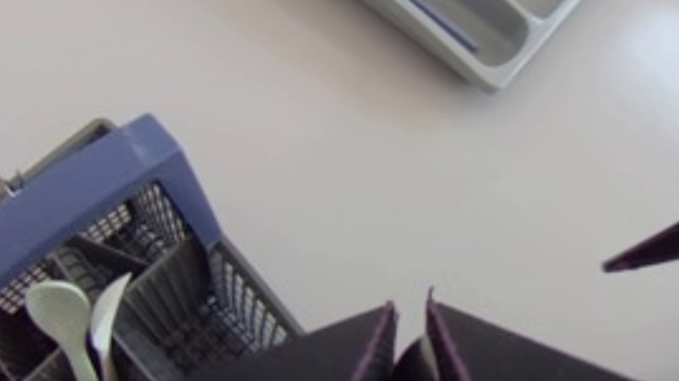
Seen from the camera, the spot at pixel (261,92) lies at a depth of 40.8 cm.
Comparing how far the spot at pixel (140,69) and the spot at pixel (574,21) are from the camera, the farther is the spot at pixel (574,21).
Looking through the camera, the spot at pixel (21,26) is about 40.2 cm away.
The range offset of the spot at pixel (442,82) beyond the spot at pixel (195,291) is 15.4 cm.
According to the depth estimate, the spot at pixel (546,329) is 36.3 cm from the camera.
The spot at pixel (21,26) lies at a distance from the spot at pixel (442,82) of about 34.8 cm.
